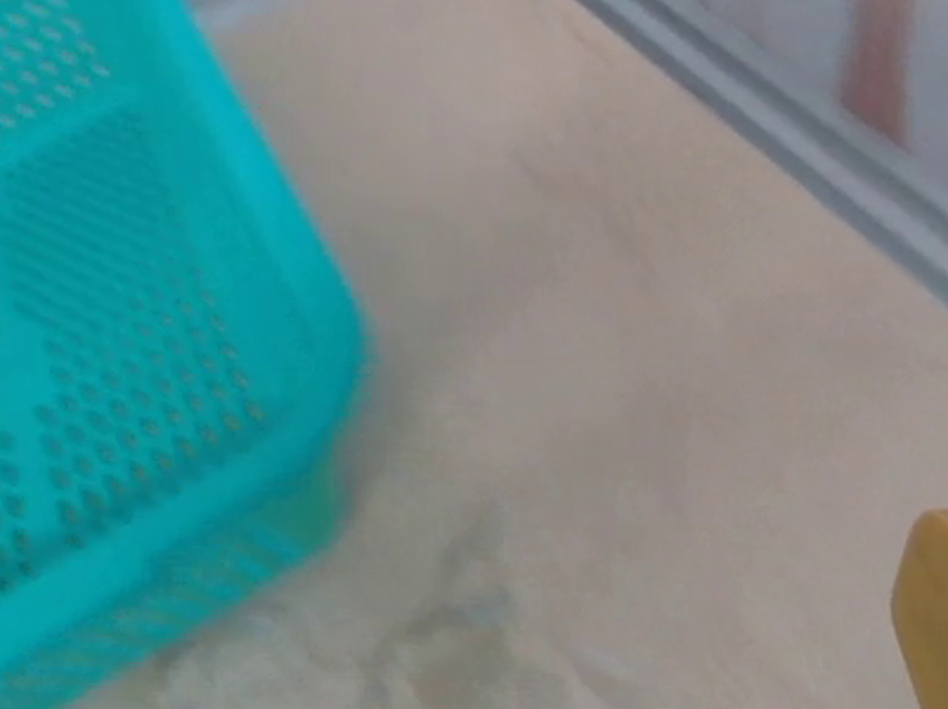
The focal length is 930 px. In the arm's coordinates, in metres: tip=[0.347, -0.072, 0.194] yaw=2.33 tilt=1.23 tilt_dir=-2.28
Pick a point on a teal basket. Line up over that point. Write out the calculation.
Teal basket: at (5, 270)
Going straight down, the gripper lands: below the image
Gap right in the image ≈ -0.245 m
Gap up in the image ≈ 0.221 m
Image right, in the arm's axes = (cos(yaw), sin(yaw)) = (cos(2.33), sin(2.33)) = (-0.688, 0.725)
Image up, in the arm's axes = (-sin(yaw), cos(yaw)) = (-0.725, -0.688)
Move = gap right * image right + gap up * image up = -0.245 * (-0.688, 0.725) + 0.221 * (-0.725, -0.688) = (0.008, -0.330) m
Goal = tip + move = (0.347, -0.072) + (0.008, -0.330) = (0.355, -0.402) m
Length of the move = sqrt(0.008^2 + (-0.330)^2) = 0.330 m
Lined up to begin with (within 0.02 m)? 0.330 >= 0.02, so no
